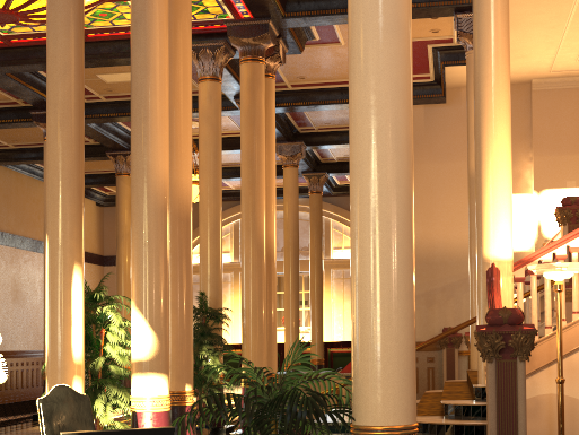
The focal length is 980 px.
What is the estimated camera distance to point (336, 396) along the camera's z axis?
18.5ft

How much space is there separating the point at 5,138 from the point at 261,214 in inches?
436

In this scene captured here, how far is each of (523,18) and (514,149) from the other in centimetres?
418

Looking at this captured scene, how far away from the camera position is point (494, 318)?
752 cm

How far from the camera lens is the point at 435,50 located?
16510 millimetres

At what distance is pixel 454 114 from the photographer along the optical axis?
64.0 feet

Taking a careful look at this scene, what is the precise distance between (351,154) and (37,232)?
2293 centimetres

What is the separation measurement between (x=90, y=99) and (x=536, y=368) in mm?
12677

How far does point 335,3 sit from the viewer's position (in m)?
13.9

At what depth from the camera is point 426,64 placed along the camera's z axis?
17546 millimetres

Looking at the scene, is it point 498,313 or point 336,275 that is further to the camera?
point 336,275

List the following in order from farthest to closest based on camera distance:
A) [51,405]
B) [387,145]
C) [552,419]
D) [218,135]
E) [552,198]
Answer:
[552,198] > [218,135] > [552,419] > [51,405] > [387,145]

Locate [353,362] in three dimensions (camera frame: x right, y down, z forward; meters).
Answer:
(0.37, 0.78, 5.25)

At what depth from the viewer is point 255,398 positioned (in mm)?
5062

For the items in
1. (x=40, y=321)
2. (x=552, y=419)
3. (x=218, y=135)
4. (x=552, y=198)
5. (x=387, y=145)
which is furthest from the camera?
(x=40, y=321)

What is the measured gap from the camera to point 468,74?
13927 millimetres

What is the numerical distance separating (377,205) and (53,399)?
3.46m

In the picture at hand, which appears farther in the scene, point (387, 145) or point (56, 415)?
point (56, 415)

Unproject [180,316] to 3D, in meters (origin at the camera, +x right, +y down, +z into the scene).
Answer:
(-1.06, 0.99, 9.74)

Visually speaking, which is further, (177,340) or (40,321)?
(40,321)

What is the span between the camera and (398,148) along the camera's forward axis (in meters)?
5.30

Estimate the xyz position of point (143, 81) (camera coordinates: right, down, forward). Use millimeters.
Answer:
(-1342, -1230, 9197)

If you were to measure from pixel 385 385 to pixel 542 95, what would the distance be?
14.9 meters
